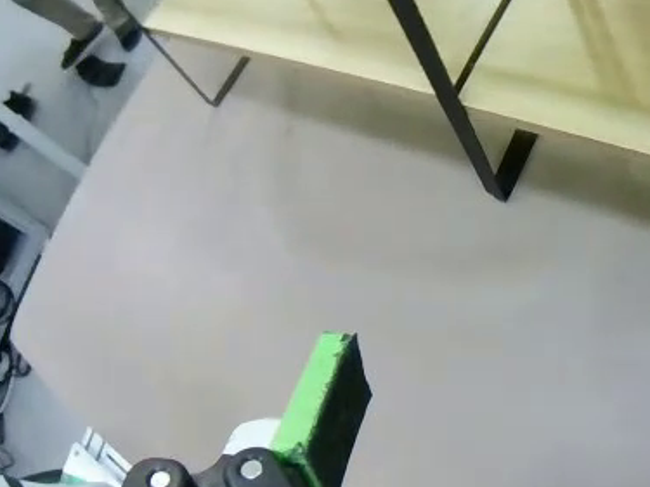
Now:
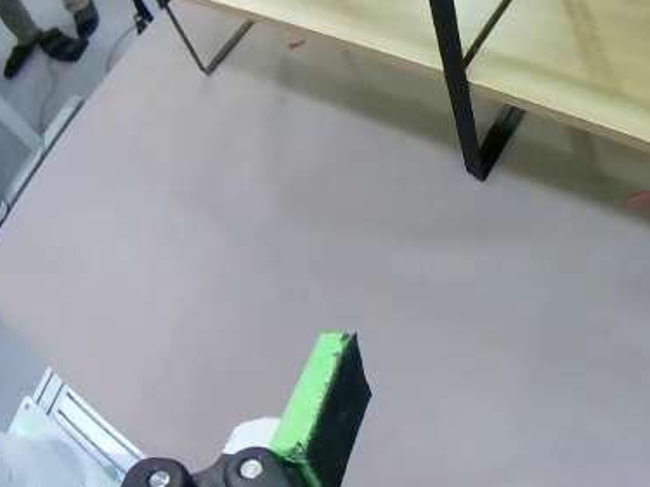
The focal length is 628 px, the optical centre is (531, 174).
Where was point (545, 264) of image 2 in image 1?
[576, 291]
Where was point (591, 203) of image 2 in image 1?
[625, 218]
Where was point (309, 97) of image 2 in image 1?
[317, 123]
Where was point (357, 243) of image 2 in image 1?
[375, 280]
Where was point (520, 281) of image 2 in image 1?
[550, 313]
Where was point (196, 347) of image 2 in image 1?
[221, 399]
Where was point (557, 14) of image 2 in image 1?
[560, 14]
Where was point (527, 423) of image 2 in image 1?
[564, 470]
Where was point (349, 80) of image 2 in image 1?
[357, 100]
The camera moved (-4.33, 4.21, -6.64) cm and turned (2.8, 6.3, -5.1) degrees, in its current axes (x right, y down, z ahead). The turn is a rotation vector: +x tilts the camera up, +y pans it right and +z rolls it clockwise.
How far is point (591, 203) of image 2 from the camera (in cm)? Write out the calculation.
In image 1: (625, 218)
Lens distortion: small
With the camera's turn undone = (625, 218) rotated by (-2.8, -6.3, 5.1) degrees = (550, 253)
Shift in y = 253 - 203 = 50 px
Pixels from centre = 253 - 174 = 79 px
Depth = (focal length · move down - pixels from centre · move ahead) / shift = (628 · 4.21 - 79 · (-6.64)) / 50 = (2643.88 - (-524.56)) / 50 = 3168.44 / 50 = 63.4 cm
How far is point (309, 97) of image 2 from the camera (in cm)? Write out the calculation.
In image 1: (317, 123)
Lens distortion: too large to triangulate
Depth ≈ 71.6 cm
